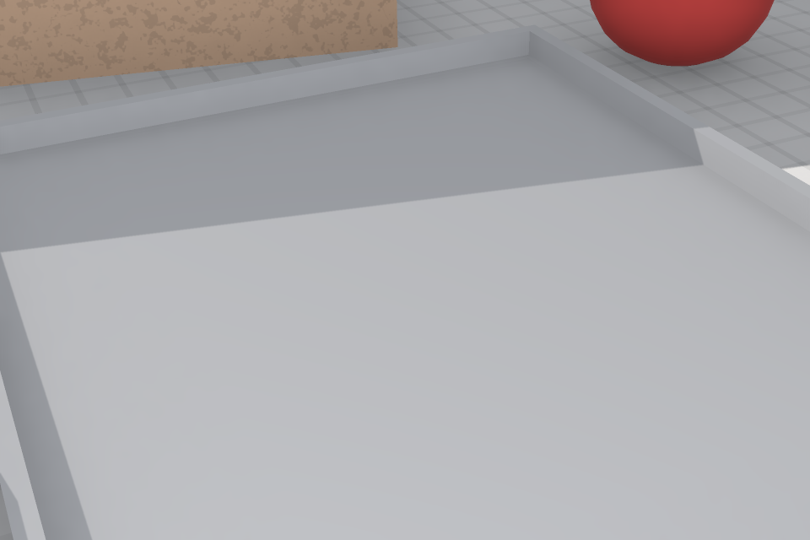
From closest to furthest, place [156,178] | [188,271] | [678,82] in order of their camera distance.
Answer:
[188,271] → [156,178] → [678,82]

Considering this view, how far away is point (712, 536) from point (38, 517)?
11.1 centimetres

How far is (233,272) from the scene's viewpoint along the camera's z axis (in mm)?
270

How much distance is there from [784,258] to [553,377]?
2.92 inches

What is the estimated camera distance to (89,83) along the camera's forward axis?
15.03 inches

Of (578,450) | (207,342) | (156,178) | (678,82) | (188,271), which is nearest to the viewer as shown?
(578,450)

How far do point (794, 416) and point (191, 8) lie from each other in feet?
0.804

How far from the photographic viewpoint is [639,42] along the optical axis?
0.367 m

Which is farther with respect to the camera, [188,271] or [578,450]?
[188,271]

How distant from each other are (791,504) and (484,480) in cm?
5.3

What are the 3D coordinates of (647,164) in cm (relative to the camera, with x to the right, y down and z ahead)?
(6.6, -2.9, 31.4)

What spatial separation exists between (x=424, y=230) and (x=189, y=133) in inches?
3.58

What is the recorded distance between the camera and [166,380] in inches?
9.21

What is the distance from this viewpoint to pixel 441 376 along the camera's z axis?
0.765 ft

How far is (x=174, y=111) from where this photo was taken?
13.55 inches

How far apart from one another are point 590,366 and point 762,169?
9.0cm

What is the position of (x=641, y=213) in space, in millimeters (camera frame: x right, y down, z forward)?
(59, -14, 290)

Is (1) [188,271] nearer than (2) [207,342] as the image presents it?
No

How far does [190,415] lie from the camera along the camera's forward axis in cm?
22.4

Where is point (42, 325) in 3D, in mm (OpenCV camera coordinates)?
(-79, 12, 252)

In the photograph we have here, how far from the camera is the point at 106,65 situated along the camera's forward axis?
385mm

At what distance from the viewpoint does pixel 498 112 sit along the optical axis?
1.138 feet
